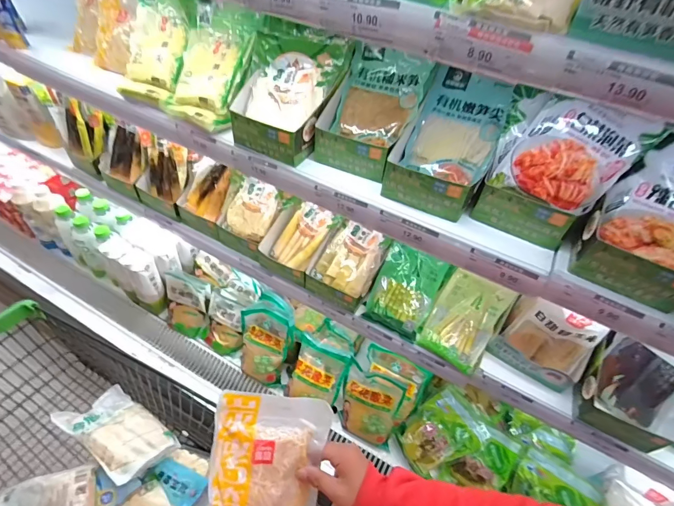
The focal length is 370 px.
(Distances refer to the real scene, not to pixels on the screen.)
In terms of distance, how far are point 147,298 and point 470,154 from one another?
96.4 centimetres

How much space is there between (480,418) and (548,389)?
0.984 feet

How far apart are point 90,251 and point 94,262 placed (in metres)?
0.038

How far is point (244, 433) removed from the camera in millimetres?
471

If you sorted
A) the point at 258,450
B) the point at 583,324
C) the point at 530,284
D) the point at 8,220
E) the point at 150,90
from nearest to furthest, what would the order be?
the point at 258,450
the point at 530,284
the point at 583,324
the point at 150,90
the point at 8,220

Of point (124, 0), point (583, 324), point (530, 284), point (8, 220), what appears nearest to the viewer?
point (530, 284)

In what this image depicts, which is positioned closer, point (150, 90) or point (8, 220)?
point (150, 90)

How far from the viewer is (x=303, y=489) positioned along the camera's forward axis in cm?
48.7

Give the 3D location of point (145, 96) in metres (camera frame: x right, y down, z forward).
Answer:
(-0.368, -0.301, 0.716)

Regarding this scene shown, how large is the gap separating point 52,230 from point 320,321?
0.921m

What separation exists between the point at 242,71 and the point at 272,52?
3.29 inches

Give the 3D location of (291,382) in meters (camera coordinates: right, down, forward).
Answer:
(-0.125, 0.355, 1.024)

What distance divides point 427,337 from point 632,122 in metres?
0.521

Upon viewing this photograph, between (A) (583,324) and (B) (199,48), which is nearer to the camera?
(A) (583,324)

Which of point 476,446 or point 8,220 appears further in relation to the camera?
point 8,220

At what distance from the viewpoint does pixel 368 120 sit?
66.0 centimetres

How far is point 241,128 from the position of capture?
64.9 cm

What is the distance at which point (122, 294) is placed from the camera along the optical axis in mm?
1213

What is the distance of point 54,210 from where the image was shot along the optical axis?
113.8 centimetres

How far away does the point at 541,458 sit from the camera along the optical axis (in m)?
0.876

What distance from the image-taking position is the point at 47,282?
1239 mm

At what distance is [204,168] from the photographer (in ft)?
3.010

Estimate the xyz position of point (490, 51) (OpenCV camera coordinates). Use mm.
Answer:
(157, -206, 382)
